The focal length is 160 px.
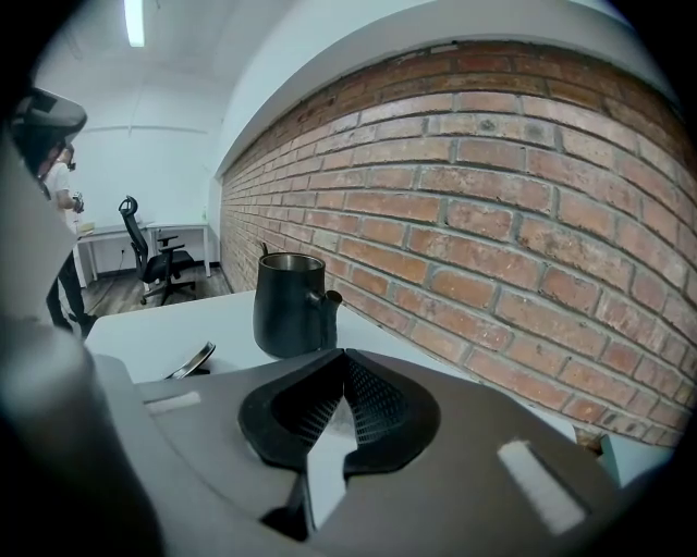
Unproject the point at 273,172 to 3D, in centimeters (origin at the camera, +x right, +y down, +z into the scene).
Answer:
(-34.6, -48.1, 67.2)

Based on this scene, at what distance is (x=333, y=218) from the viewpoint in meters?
0.436

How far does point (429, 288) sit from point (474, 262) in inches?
3.58

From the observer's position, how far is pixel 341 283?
17.49 inches

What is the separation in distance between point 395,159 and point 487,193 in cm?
19.0

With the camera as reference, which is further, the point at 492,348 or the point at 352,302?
the point at 352,302

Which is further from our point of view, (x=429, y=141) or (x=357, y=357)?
(x=429, y=141)

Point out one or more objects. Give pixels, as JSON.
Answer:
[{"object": "office chair", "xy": [163, 257]}]

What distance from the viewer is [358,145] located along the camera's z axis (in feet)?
1.150

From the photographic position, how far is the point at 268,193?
2.367ft

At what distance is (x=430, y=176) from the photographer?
25.8cm

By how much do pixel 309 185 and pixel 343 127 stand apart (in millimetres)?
204

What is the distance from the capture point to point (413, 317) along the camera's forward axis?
316mm

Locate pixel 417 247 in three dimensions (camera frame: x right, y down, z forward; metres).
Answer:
(0.132, -0.050, 0.296)

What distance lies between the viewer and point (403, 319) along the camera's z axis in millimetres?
331

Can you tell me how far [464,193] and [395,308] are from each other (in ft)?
0.835

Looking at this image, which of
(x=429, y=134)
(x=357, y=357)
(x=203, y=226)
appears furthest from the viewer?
(x=203, y=226)

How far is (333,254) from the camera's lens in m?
0.452
